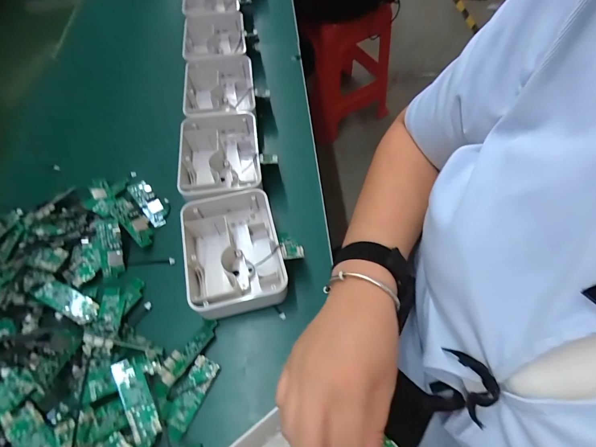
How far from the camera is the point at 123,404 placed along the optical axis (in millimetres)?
288

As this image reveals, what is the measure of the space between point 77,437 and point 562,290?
1.174 feet

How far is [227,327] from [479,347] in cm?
23.5

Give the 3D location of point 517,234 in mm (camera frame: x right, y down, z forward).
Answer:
(133, 7, 196)

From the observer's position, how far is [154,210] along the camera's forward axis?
0.408m

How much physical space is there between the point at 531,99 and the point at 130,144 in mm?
1291

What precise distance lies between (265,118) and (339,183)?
1.062 m

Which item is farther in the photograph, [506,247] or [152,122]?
[152,122]

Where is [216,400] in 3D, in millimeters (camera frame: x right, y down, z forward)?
(-77, 167, 306)

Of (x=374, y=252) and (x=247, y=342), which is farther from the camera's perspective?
(x=247, y=342)

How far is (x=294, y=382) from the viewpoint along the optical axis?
23.0cm

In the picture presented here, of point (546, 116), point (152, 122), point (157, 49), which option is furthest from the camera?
point (152, 122)

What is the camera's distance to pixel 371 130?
1.474 meters

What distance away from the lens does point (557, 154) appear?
0.182m

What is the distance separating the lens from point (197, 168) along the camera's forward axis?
469 mm

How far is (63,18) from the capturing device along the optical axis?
2.437 ft

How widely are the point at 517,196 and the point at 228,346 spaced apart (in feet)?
0.934

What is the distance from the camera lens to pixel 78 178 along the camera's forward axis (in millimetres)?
1273

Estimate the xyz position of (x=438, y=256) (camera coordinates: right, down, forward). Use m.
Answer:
(0.110, 0.026, 0.254)

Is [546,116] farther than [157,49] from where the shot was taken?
No

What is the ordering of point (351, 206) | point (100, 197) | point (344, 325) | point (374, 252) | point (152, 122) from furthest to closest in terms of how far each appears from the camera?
point (351, 206)
point (152, 122)
point (100, 197)
point (374, 252)
point (344, 325)

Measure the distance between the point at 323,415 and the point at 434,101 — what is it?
0.286 meters

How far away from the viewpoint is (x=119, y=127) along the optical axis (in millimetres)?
1141
